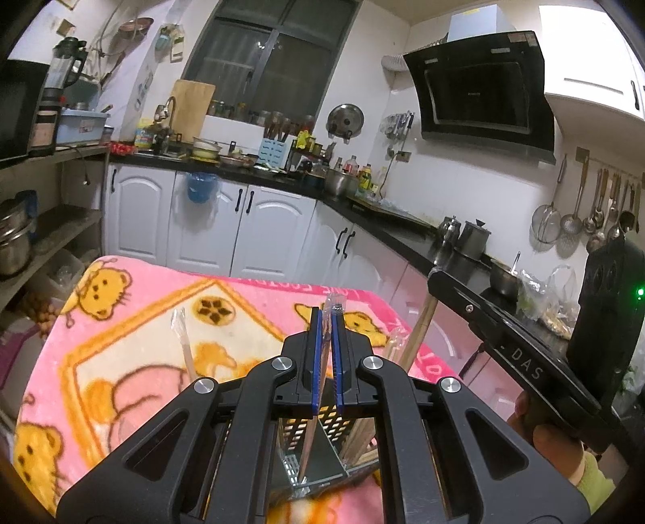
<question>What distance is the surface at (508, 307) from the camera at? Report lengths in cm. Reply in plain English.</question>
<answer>The surface at (508, 307) sits 47 centimeters from the camera.</answer>
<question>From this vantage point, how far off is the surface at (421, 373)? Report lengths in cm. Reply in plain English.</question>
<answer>The range from the camera to the surface at (421, 373) is 46 centimeters.</answer>
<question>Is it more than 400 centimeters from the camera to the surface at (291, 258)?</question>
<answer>no</answer>
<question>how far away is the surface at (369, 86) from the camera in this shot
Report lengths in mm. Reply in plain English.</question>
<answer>The surface at (369, 86) is at a depth of 1719 millimeters.</answer>
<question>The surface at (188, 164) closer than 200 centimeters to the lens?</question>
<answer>yes</answer>
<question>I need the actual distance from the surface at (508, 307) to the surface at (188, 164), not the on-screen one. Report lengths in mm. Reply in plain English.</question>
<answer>The distance from the surface at (508, 307) to the surface at (188, 164) is 1428 millimeters.</answer>
